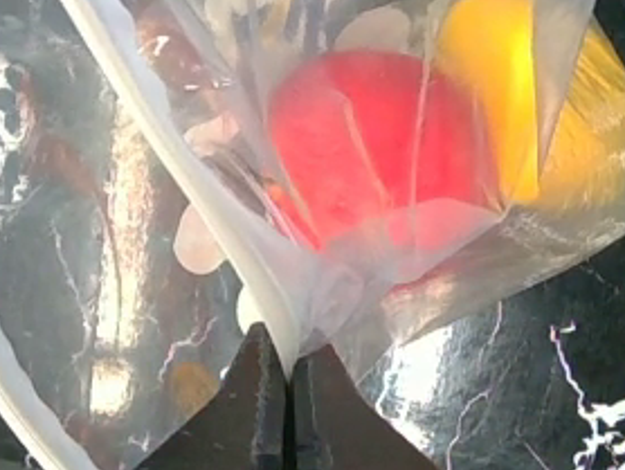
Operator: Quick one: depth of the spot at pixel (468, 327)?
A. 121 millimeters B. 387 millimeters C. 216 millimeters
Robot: B. 387 millimeters
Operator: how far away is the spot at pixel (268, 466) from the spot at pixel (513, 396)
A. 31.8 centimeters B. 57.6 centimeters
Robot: A. 31.8 centimeters
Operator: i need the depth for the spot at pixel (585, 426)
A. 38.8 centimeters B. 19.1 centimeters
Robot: A. 38.8 centimeters
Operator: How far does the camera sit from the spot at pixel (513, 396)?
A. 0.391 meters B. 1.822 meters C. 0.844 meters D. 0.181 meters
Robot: A. 0.391 meters
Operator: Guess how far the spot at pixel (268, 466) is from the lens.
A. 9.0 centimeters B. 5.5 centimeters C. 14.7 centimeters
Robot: A. 9.0 centimeters
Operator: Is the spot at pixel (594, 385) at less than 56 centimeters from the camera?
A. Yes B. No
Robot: A. Yes
